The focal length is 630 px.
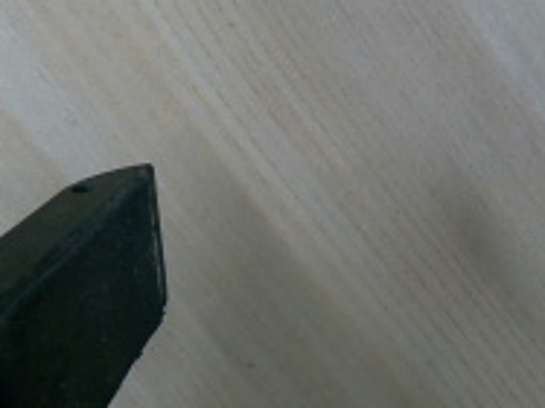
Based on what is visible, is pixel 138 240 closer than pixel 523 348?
Yes

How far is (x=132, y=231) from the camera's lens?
0.087 meters

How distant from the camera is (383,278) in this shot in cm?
12.6

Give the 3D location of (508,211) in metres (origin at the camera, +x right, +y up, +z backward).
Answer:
(0.049, -0.002, -0.126)

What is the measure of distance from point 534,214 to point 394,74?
0.137 feet

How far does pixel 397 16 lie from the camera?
123 mm

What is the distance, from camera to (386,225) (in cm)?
12.5

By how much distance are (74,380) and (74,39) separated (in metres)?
0.067

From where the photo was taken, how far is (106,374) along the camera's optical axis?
0.274 ft

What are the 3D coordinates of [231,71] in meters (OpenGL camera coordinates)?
(-0.007, 0.025, -0.122)

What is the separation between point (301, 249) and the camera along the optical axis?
12.4cm

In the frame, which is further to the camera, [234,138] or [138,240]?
[234,138]

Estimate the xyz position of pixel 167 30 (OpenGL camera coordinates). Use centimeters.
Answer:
(-1.9, 3.3, -12.1)

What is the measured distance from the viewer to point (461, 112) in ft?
0.409

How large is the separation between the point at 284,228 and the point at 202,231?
0.015 metres

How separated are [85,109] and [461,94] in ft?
0.236

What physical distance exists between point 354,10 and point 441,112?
27mm

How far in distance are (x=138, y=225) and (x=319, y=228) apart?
45 mm

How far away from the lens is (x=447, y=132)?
0.410 feet

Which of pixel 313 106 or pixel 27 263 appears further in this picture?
pixel 313 106

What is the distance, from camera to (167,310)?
0.123 meters
